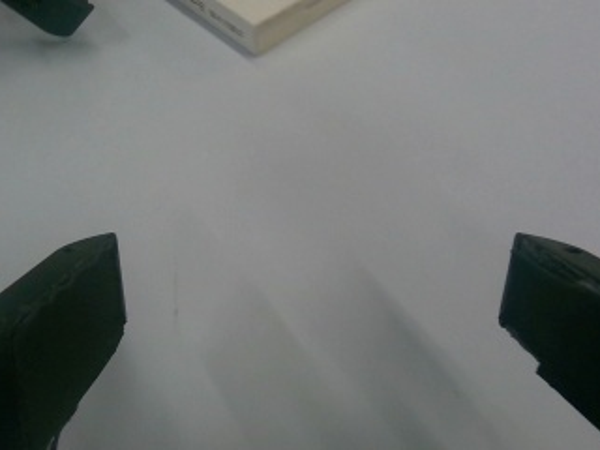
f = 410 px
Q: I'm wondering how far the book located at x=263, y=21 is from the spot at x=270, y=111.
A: 4.9 centimetres
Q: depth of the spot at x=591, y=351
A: 7.1 centimetres
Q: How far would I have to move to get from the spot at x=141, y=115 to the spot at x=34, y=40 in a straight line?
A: 8.0 centimetres
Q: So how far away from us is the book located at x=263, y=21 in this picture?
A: 18.8 centimetres
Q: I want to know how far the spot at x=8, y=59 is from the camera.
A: 18.3 centimetres
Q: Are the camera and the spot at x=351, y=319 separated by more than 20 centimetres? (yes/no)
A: no
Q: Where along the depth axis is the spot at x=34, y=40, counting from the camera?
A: 19.1 centimetres
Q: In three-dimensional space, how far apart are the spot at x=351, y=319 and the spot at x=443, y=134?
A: 9.0 centimetres
